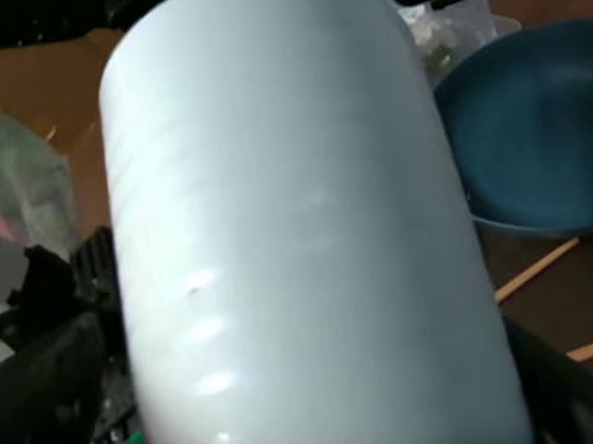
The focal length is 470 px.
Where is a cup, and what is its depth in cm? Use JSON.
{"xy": [296, 211], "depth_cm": 6.9}
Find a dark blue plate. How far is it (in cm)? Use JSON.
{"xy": [586, 124], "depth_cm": 37.2}
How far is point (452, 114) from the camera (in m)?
0.423
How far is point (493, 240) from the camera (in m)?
0.370
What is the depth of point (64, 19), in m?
0.213
